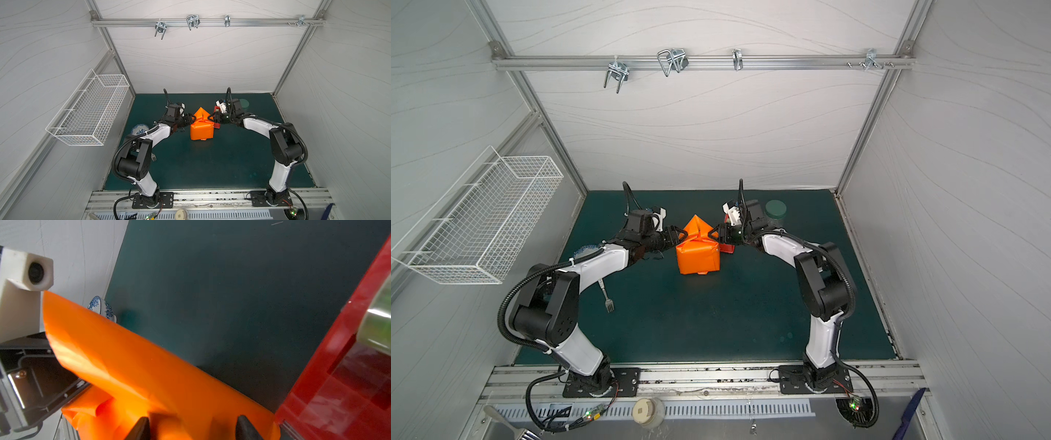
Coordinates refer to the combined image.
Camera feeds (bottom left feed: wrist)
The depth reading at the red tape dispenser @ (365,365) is 10.0 cm.
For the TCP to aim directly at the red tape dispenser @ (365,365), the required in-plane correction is 10.1 cm right and 2.4 cm up.
